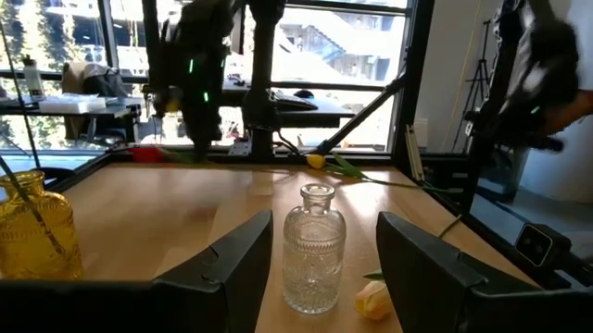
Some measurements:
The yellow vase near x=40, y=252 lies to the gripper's left.
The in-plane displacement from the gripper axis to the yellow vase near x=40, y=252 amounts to 28 centimeters to the left and 13 centimeters down.
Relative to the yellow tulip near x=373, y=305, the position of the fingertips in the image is higher.
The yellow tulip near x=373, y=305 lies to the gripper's right.
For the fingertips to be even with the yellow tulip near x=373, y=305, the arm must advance 14 centimeters.
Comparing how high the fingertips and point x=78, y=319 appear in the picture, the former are higher.
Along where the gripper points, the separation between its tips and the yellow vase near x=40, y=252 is 16 centimeters.
